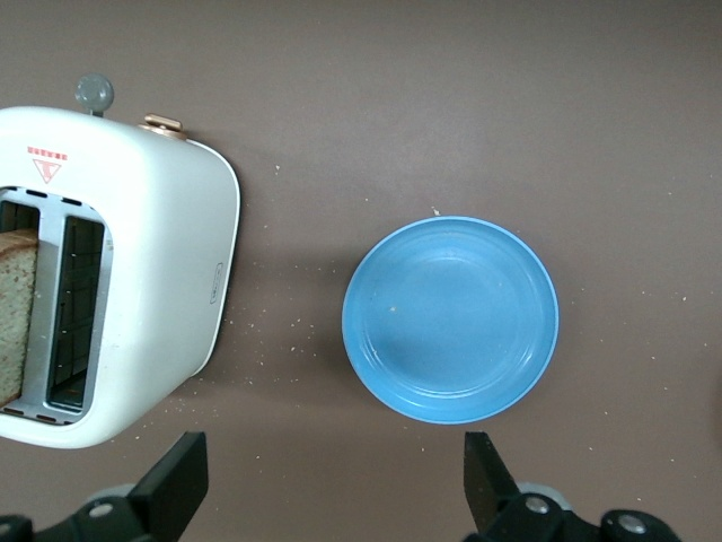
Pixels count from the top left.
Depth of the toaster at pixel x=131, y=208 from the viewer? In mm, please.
264 mm
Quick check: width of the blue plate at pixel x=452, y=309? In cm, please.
19.8 cm
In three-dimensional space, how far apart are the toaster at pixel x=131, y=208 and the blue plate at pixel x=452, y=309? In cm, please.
28.6 cm
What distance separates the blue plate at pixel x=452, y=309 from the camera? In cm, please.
42.1 cm
